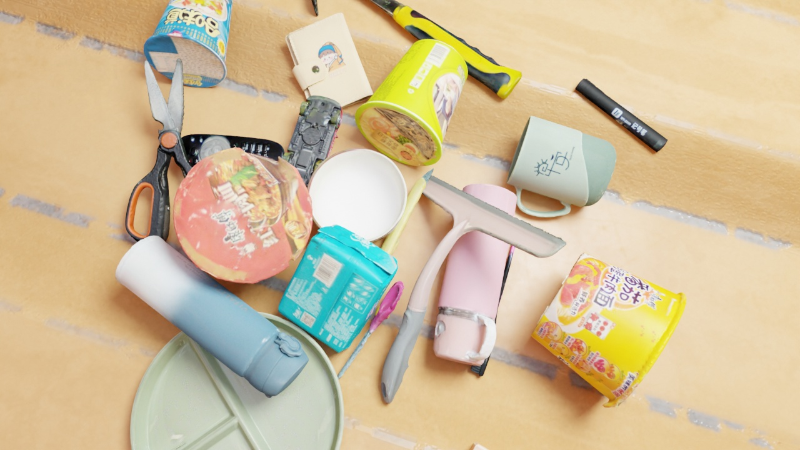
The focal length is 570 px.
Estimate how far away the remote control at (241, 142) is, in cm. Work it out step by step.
Edges: (184, 151), (280, 144)
Actual size parallel to the image plane ≈ 11.9 cm
Size in the image = √((280 - 184)² + (151 - 144)²) = 96 px
Distance from the camera = focal length × actual size / size in the image = 570 × 11.9 / 96 = 70.7 cm
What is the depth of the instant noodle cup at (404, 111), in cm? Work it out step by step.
Edges: (461, 55), (378, 151)
Actual size parallel to the image plane ≈ 15.3 cm
Size in the image = √((461 - 378)² + (151 - 55)²) = 127 px
Distance from the camera = focal length × actual size / size in the image = 570 × 15.3 / 127 = 68.7 cm
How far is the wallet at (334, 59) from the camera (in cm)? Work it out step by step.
Edges: (312, 23), (344, 106)
Actual size parallel to the image plane ≈ 11.4 cm
Size in the image = √((344 - 312)² + (106 - 23)²) = 89 px
Distance from the camera = focal length × actual size / size in the image = 570 × 11.4 / 89 = 73.0 cm
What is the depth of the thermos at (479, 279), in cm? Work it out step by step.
Edges: (493, 185), (460, 363)
Actual size parallel to the image plane ≈ 20.2 cm
Size in the image = √((493 - 460)² + (363 - 185)²) = 181 px
Distance from the camera = focal length × actual size / size in the image = 570 × 20.2 / 181 = 63.6 cm
